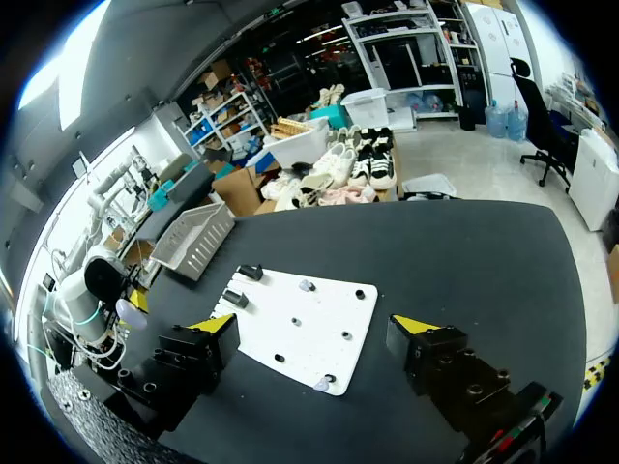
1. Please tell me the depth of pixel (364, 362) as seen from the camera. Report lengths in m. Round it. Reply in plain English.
Depth: 0.22 m.
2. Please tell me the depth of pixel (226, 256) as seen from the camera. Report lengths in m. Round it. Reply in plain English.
Depth: 0.49 m.
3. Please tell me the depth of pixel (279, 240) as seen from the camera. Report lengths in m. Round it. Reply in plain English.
Depth: 0.45 m.
